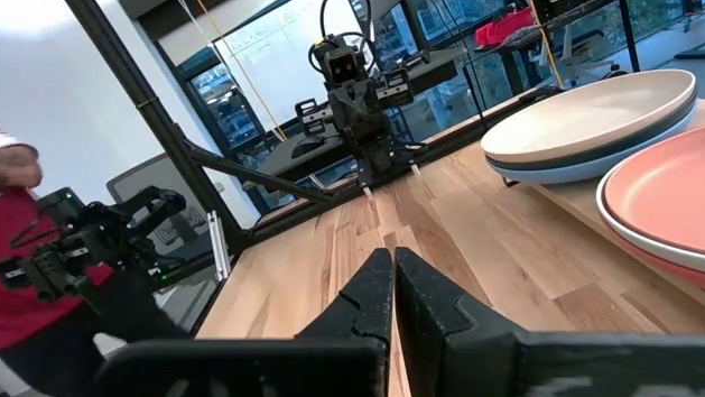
Q: Which object lies further away from the lens, the spot at (38,55) or the spot at (263,61)?
A: the spot at (263,61)
Q: Depth of the spot at (95,191) from the viewer (feet)?
A: 8.4 ft
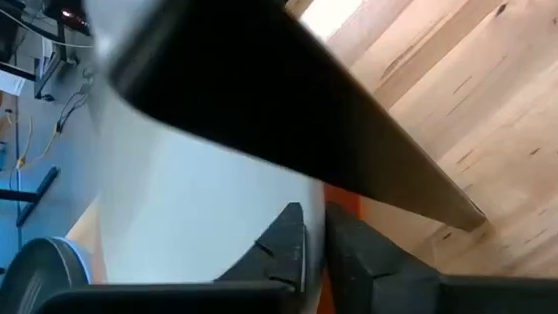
Q: Which object lies further away from the lens, the spot at (492,201) or the spot at (140,209)?
A: the spot at (140,209)
Q: Depth of the spot at (346,53) from the viewer (feet)?
A: 0.8 ft
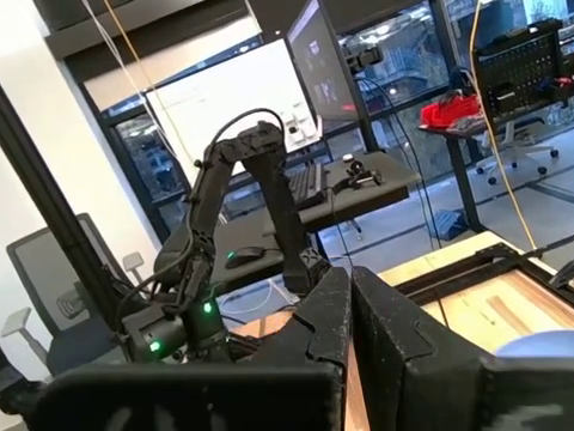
Q: Which object lies further away from the lens, the spot at (494,110) or the spot at (460,93)?
A: the spot at (460,93)
Q: Depth of the spot at (169,167) from the viewer (feet)?
A: 11.9 ft
